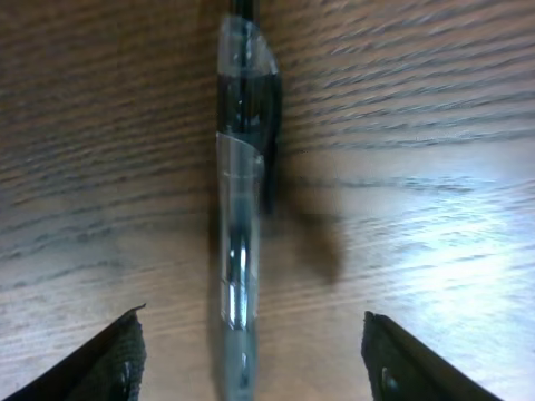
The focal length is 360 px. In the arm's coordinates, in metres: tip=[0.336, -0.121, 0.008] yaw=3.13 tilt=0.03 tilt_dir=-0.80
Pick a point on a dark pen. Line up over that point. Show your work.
Dark pen: at (249, 72)
Where the gripper would land: (257, 294)
Offset right in the image ≈ -0.002 m
Offset up in the image ≈ 0.063 m
Image right, in the arm's axes = (cos(yaw), sin(yaw)) = (cos(3.13), sin(3.13)) = (-1.000, 0.012)
Image up, in the arm's axes = (-sin(yaw), cos(yaw)) = (-0.012, -1.000)
Move = offset right · image right + offset up · image up = -0.002 · (-1.000, 0.012) + 0.063 · (-0.012, -1.000) = (0.001, -0.063) m
Target = tip + move = (0.336, -0.121) + (0.001, -0.063) = (0.337, -0.184) m
Distance to move = √(0.001² + (-0.063)²) = 0.063 m
Lined up before moving (within 0.02 m)? 0.063 ≥ 0.02, so no
